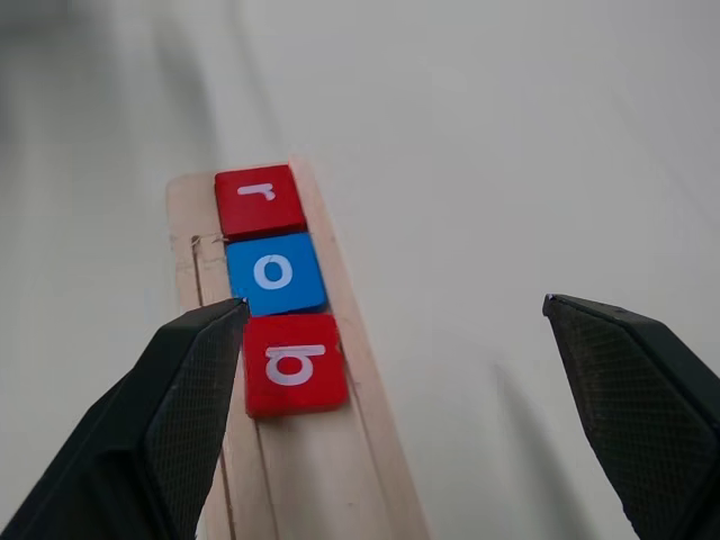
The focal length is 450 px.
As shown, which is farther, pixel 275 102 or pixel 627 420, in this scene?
pixel 275 102

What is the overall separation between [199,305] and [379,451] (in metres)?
0.082

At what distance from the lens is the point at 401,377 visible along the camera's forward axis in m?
0.162

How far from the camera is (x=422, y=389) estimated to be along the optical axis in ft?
0.528

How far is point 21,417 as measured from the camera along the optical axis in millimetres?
140

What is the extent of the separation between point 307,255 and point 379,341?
0.042 metres

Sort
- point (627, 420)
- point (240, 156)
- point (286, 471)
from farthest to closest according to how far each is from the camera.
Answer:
point (240, 156) > point (286, 471) > point (627, 420)

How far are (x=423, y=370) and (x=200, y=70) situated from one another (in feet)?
0.598

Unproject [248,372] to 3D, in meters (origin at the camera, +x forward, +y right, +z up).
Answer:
(0.146, -0.035, -0.034)

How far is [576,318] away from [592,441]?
2.4 centimetres

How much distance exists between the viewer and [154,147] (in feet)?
0.643

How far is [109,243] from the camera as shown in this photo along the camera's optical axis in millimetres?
171

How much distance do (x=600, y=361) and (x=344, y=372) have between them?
86 millimetres

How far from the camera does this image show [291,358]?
150 mm

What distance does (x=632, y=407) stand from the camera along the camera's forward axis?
0.072 metres

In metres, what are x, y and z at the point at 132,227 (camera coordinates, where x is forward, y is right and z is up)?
(0.176, -0.088, 0.017)

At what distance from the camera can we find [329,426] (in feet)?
0.489

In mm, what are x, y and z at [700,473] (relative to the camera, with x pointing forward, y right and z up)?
(61, 48, -28)

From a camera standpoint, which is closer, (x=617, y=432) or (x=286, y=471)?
(x=617, y=432)

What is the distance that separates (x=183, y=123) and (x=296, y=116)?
5.3cm

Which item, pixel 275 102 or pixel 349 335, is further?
pixel 275 102

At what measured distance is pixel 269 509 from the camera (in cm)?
13.5

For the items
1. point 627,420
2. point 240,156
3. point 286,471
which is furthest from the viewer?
point 240,156
